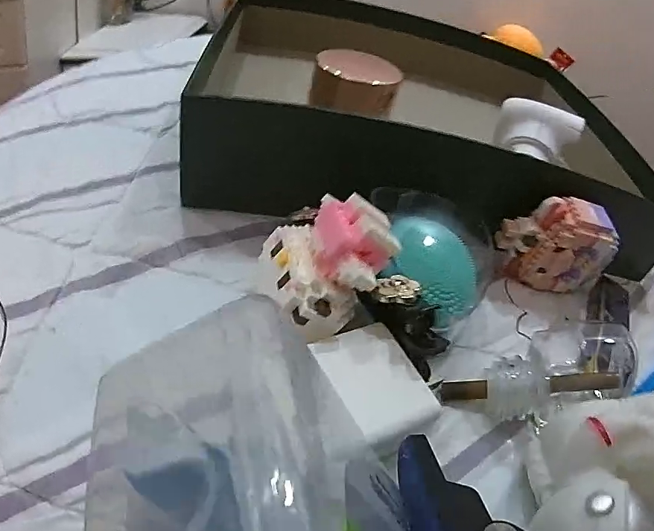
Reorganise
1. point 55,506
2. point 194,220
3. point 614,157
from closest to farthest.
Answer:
point 55,506, point 194,220, point 614,157

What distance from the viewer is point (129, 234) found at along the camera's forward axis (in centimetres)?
17.6

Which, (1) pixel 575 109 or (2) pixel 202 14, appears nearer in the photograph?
(1) pixel 575 109

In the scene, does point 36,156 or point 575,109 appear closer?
point 36,156

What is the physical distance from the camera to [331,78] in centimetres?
21.0

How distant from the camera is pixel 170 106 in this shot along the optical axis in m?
0.26

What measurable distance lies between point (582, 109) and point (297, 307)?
313 mm

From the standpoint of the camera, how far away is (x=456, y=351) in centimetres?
17.1

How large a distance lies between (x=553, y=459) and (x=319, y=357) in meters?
0.08

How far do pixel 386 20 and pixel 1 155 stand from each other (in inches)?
11.89

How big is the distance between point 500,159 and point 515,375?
93 millimetres

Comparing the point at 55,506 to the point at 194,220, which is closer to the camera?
the point at 55,506

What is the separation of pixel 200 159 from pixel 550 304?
0.17m

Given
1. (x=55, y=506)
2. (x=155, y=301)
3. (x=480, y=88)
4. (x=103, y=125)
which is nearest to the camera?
(x=55, y=506)

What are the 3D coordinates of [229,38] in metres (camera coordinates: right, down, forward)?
(-0.064, -0.155, 0.278)

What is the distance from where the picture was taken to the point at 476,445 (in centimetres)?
14.2

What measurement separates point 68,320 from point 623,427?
0.18 metres

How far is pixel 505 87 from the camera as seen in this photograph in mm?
380

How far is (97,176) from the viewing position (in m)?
0.20

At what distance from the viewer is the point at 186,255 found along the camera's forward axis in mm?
174

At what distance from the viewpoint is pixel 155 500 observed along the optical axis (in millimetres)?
67

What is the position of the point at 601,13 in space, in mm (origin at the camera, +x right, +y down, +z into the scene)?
(857, -837, 1105)

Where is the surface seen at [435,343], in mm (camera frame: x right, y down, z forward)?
(37, 26, 150)
